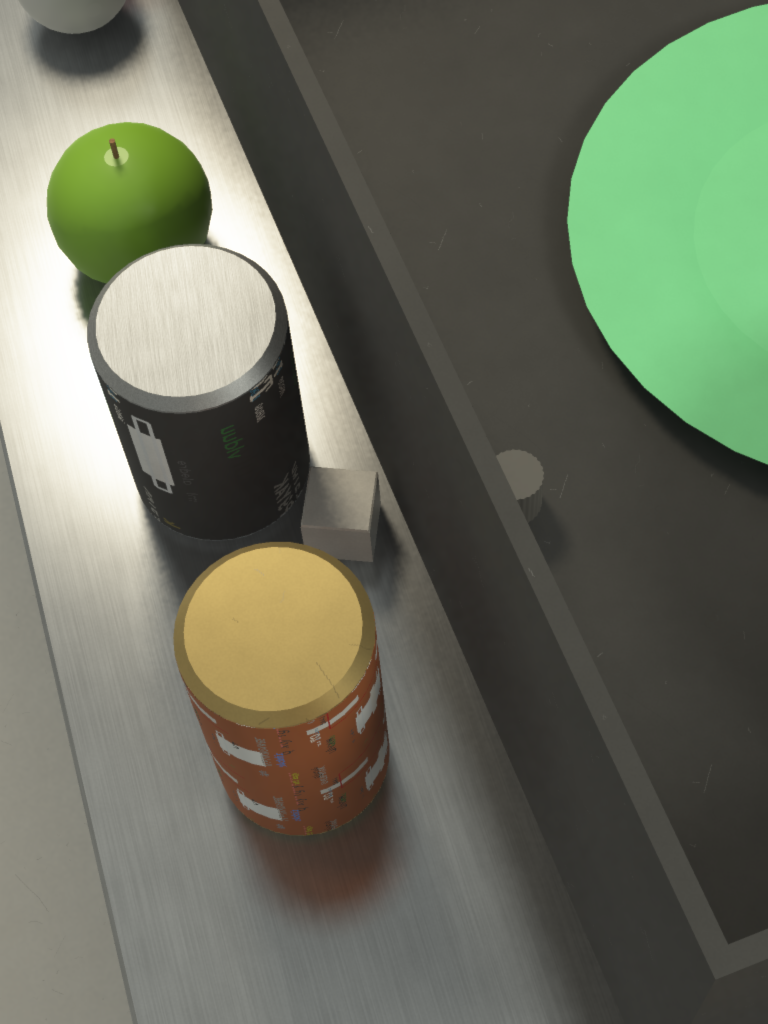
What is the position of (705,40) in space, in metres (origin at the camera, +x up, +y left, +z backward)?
(0.219, -0.149, -0.803)

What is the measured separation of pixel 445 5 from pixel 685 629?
13.55 inches

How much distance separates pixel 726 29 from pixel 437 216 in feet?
0.54

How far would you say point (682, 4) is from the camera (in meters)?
0.83

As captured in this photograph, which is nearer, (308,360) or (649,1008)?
(649,1008)

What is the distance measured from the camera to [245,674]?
55.1cm

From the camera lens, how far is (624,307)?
73.7 cm

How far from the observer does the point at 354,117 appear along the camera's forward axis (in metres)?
0.81

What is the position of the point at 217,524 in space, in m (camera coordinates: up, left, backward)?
(-0.005, 0.067, -0.694)

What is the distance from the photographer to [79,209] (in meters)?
0.72

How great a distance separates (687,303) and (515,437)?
0.318ft

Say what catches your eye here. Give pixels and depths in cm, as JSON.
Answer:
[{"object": "cube", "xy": [342, 512], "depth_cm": 68.4}]

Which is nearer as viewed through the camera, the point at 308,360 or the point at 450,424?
the point at 450,424

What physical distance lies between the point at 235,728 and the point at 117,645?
5.93 inches

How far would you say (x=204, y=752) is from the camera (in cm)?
66.9

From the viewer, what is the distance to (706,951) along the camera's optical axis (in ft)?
1.50

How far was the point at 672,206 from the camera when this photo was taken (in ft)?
2.52

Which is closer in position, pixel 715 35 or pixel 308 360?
pixel 308 360
